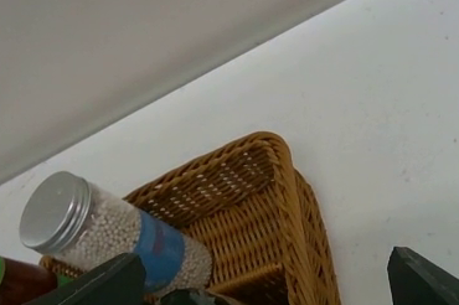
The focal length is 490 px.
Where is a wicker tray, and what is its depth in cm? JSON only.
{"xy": [238, 198], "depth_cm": 44.3}
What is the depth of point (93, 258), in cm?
34.0
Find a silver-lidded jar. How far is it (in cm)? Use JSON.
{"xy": [76, 223], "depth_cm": 32.0}
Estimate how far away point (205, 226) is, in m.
0.46
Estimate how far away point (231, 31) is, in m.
0.59
